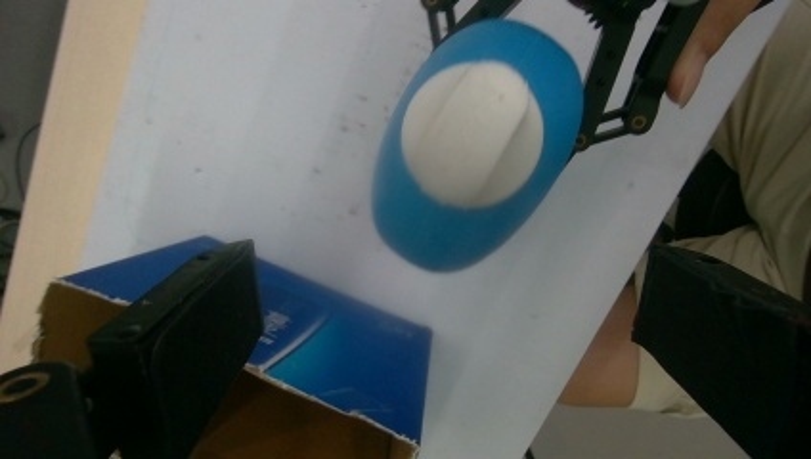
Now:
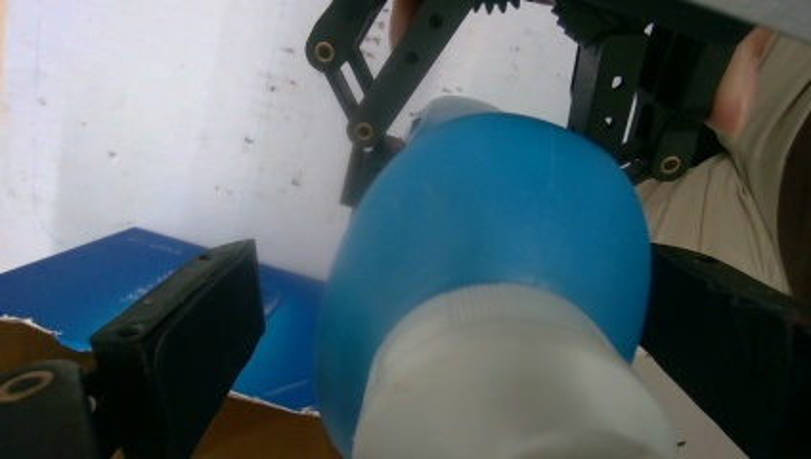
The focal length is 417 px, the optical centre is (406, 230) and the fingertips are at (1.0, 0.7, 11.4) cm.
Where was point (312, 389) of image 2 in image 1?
[358, 395]
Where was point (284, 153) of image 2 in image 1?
[346, 185]
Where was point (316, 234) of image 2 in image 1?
[366, 261]
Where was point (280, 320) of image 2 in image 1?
[325, 333]
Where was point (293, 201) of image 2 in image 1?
[348, 228]
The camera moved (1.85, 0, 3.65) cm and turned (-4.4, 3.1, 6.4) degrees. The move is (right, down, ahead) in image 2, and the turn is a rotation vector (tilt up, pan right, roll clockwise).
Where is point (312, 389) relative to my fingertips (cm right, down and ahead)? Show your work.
Same point in image 1: (358, 395)
Lens distortion: small
Without the rotation = (358, 395) rotated by (4.4, -3.1, -6.4) degrees = (353, 365)
Parallax in x = 353 - 312 = 41 px
Pixels from centre = 353 - 406 = -53 px
Depth = (focal length × move right - pixels from centre × move ahead) / parallax = (417 × 1.85 - (-53) × 3.65) / 41 = (771.45 - (-193.45)) / 41 = 964.9 / 41 = 23.5 cm
Right of the camera = (x - centre x) × depth / focal length = (312 - 406) × 23.5 / 417 = -5.3 cm
Down from the camera = (y - centre y) × depth / focal length = (389 - 230) × 23.5 / 417 = 9.0 cm
Offset = (right, down, depth) - fingertips = (-5.3, 9.0, 23.5) - (1.0, 0.7, 11.4) = (-6.3, 8.3, 12.1) cm
Would the fingertips close on that exact spot? no
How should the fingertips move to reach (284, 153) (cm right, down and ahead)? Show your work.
Same point in image 1: (346, 185)
Lens distortion: small
Without the rotation = (346, 185) rotated by (4.4, -3.1, -6.4) degrees = (315, 160)
Parallax in x = 315 - 284 = 31 px
Pixels from centre = 315 - 406 = -91 px
Depth = (focal length × move right - pixels from centre × move ahead) / parallax = (417 × 1.85 - (-91) × 3.65) / 31 = (771.45 - (-332.15)) / 31 = 1103.6 / 31 = 35.6 cm
Right of the camera = (x - centre x) × depth / focal length = (284 - 406) × 35.6 / 417 = -10.4 cm
Down from the camera = (y - centre y) × depth / focal length = (153 - 230) × 35.6 / 417 = -6.6 cm
Offset = (right, down, depth) - fingertips = (-10.4, -6.6, 35.6) - (1.0, 0.7, 11.4) = (-11.4, -7.3, 24.2) cm
Would the fingertips close on that exact spot? no
